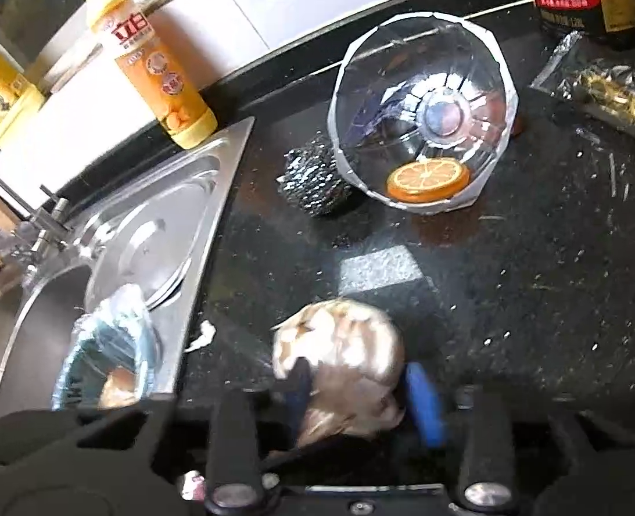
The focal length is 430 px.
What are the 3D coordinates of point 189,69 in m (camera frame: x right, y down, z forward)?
(-0.156, -0.223, 0.464)

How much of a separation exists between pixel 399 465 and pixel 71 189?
2.285ft

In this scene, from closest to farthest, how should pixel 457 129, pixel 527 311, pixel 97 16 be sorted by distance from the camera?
pixel 527 311 < pixel 457 129 < pixel 97 16

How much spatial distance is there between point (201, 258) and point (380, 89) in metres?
0.189

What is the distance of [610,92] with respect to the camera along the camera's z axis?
7.69 inches

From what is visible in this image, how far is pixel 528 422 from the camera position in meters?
0.076

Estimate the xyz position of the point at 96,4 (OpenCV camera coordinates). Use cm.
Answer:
(-24.3, -26.7, 35.8)

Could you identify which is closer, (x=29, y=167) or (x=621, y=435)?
(x=621, y=435)

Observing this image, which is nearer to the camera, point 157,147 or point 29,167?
point 157,147

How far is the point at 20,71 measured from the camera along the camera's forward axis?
58.8 centimetres

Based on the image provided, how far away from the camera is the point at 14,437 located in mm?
132

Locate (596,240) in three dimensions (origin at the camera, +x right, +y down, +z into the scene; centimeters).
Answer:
(13.7, -0.9, 18.0)

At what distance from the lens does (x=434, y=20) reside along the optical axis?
0.662 ft

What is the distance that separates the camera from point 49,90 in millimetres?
581

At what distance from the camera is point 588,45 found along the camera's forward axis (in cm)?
21.2

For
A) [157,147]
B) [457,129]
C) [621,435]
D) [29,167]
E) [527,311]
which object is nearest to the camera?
[621,435]

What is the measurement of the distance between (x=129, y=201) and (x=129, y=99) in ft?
0.452

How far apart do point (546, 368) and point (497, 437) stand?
0.383 ft

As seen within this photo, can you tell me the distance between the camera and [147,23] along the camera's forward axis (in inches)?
15.58

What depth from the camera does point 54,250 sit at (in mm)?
595

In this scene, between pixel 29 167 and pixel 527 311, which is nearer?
pixel 527 311

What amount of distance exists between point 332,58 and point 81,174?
45.1 cm
